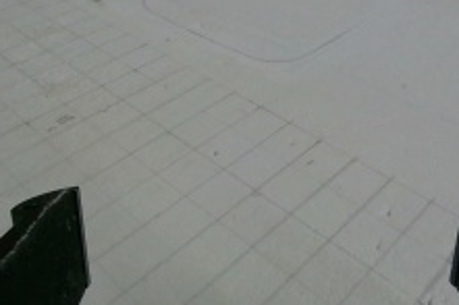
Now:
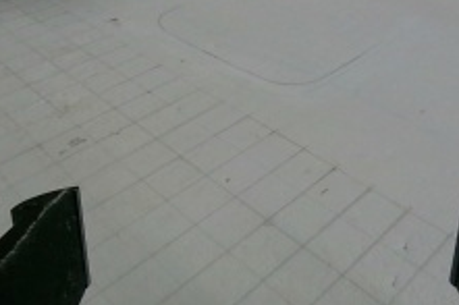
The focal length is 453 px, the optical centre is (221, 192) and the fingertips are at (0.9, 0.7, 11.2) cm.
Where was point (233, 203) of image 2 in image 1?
[221, 175]
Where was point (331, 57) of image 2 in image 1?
[315, 34]
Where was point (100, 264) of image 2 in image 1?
[92, 235]
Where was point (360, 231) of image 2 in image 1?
[345, 199]
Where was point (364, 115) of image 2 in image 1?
[348, 90]
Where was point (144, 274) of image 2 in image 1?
[135, 244]
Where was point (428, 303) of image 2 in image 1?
[411, 264]
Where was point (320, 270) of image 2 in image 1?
[307, 236]
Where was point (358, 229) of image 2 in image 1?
[343, 197]
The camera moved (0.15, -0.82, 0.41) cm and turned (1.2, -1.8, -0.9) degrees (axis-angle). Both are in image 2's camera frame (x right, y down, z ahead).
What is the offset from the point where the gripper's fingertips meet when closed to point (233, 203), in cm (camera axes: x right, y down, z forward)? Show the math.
Same point in image 1: (221, 175)
Lens distortion: small
With the camera's turn undone = (221, 175) rotated by (-1.2, 1.8, 0.9) degrees = (235, 185)
Shift in y = 185 - 203 = -18 px
Pixels from centre = 185 - 192 = -7 px
Depth = (focal length * move down - pixels from centre * move ahead) / shift = (453 * (-0.82) - (-7) * 0.41) / (-18) = (-371.46 - (-2.87)) / (-18) = -368.59 / (-18) = 20.5 cm
Right of the camera = (x - centre x) * depth / focal length = (233 - 221) * 20.5 / 453 = 0.5 cm
Down from the camera = (y - centre y) * depth / focal length = (203 - 192) * 20.5 / 453 = 0.5 cm
Offset = (right, down, depth) - fingertips = (0.5, 0.5, 20.5) - (0.9, 0.7, 11.2) = (-0.4, -0.2, 9.3) cm
Between the fingers? no
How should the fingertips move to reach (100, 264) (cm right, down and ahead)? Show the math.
Same point in image 1: (92, 235)
Lens distortion: small
With the camera's turn undone = (92, 235) rotated by (-1.2, 1.8, 0.9) degrees = (106, 242)
Shift in y = 242 - 264 = -22 px
Pixels from centre = 242 - 192 = 50 px
Depth = (focal length * move down - pixels from centre * move ahead) / shift = (453 * (-0.82) - 50 * 0.41) / (-22) = (-371.46 - 20.5) / (-22) = -391.96 / (-22) = 17.8 cm
Right of the camera = (x - centre x) * depth / focal length = (100 - 221) * 17.8 / 453 = -4.8 cm
Down from the camera = (y - centre y) * depth / focal length = (264 - 192) * 17.8 / 453 = 2.8 cm
Offset = (right, down, depth) - fingertips = (-4.8, 2.8, 17.8) - (0.9, 0.7, 11.2) = (-5.7, 2.1, 6.6) cm
Between the fingers? no
